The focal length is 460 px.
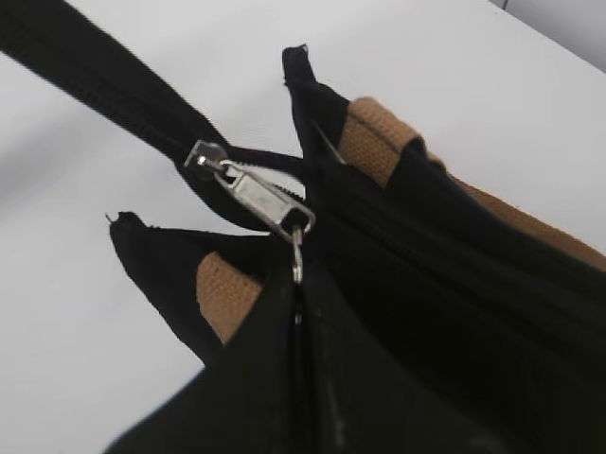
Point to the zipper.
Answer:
[260,198]

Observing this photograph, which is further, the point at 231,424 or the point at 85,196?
the point at 85,196

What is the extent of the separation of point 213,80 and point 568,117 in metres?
0.296

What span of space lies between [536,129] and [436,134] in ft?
0.242

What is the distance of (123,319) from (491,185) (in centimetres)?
28.3

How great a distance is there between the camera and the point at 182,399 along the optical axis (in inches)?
2.64

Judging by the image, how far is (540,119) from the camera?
1.180 ft

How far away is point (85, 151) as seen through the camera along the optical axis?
1.342ft

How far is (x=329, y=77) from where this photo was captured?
0.409 metres

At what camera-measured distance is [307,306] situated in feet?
0.325

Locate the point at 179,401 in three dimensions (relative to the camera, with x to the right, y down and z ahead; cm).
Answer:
(-1.8, 2.7, 6.6)

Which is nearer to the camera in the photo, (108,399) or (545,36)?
(108,399)

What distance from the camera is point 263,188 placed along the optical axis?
139mm

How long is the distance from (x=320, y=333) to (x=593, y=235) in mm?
296

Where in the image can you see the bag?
[454, 274]

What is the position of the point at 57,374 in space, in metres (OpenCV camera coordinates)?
(-0.173, 0.115, 0.327)

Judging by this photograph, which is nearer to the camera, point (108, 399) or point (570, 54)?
point (108, 399)

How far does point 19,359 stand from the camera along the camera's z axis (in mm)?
335

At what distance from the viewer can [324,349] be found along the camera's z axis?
8.1 cm
